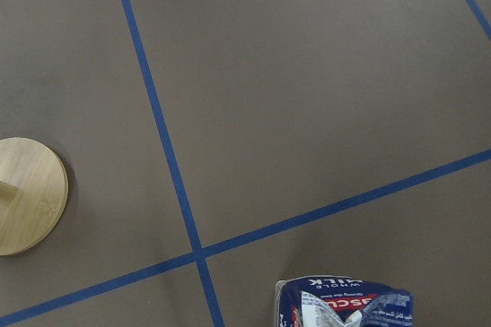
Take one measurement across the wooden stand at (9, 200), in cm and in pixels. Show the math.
Actual size ≈ 12.5 cm
Edge pixels: (9, 139), (9, 253)
Size in the image = 253 − 139 = 114 px
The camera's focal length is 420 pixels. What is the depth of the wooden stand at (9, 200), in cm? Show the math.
Distance from the camera = focal length × actual size / size in the image = 420 × 12.5 / 114 = 46.1 cm
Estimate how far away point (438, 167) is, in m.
0.447
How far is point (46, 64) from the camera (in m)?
0.512
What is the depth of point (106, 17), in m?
0.529
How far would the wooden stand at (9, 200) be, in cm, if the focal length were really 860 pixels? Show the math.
Distance from the camera = focal length × actual size / size in the image = 860 × 12.5 / 114 = 94.3 cm
